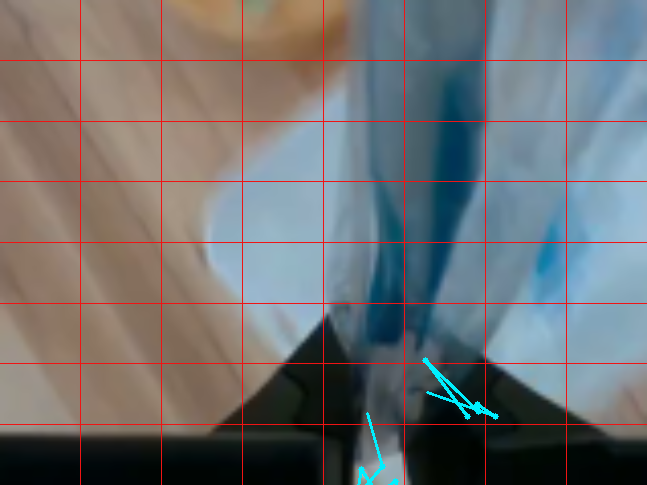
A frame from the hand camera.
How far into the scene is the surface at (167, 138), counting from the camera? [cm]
The distance from the camera to the surface at (167, 138) comes out to 24.6 cm.

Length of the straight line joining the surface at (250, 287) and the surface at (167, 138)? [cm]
Measured point to point, the surface at (250, 287) and the surface at (167, 138) are 9.5 cm apart.

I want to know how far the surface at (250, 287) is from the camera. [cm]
The z-distance from the camera to the surface at (250, 287) is 19.2 cm.

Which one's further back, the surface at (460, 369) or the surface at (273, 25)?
Of the two, the surface at (460, 369) and the surface at (273, 25), the farther is the surface at (273, 25).

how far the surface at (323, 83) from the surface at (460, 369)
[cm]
The actual distance between the surface at (323, 83) and the surface at (460, 369) is close to 19.1 cm.

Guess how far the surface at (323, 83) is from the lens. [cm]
The picture puts the surface at (323, 83) at a depth of 24.2 cm.

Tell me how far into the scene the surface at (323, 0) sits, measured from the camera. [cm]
The distance from the camera to the surface at (323, 0) comes out to 23.4 cm.

